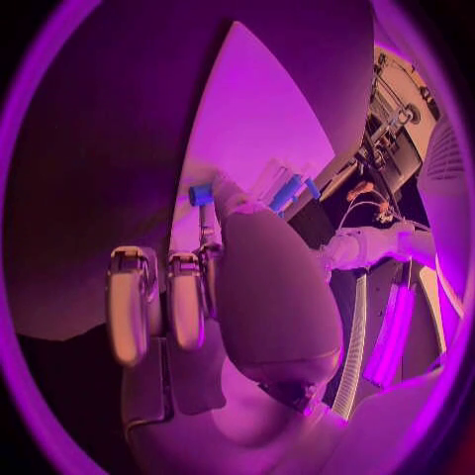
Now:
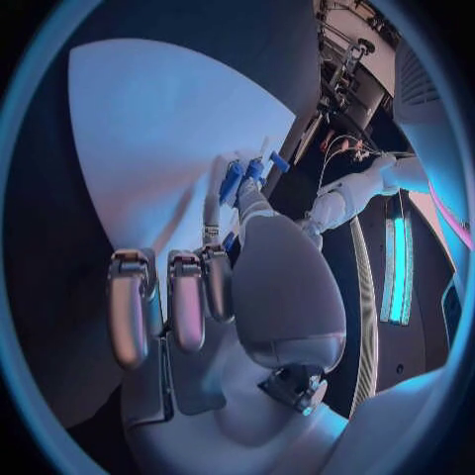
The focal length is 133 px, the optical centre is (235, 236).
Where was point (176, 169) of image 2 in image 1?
[246, 150]
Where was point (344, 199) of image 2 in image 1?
[359, 246]
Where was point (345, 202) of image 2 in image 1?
[360, 249]
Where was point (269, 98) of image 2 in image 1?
[320, 131]
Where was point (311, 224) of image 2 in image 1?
[323, 256]
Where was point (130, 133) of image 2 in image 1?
[236, 104]
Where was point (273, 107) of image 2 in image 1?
[321, 139]
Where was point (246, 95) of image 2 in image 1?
[306, 121]
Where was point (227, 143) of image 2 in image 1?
[282, 151]
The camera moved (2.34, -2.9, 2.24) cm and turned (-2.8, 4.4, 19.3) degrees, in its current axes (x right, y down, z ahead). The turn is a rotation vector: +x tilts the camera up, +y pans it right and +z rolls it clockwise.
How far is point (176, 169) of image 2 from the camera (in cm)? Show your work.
Match in image 1: (246, 150)
Lens distortion: too large to triangulate
Depth by eye: about 8.9 cm
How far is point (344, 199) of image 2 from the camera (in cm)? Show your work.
Match in image 1: (359, 246)
Lens distortion: too large to triangulate
Depth by eye: about 32.6 cm
